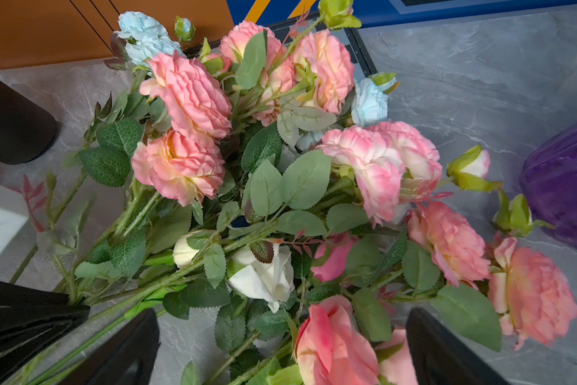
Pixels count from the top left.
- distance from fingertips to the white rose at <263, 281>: 4 inches.
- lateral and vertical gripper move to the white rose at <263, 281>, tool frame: Left by 1 inch, down by 3 inches.
